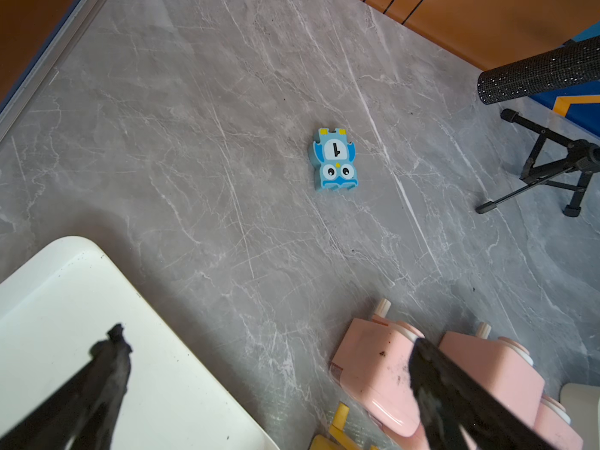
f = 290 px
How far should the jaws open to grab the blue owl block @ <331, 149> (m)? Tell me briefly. From the image, the width of the blue owl block @ <331, 149> is estimated at 0.055 metres.
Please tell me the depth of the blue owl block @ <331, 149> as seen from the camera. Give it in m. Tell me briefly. Seen from the camera, the blue owl block @ <331, 149> lies at a depth of 0.343 metres.
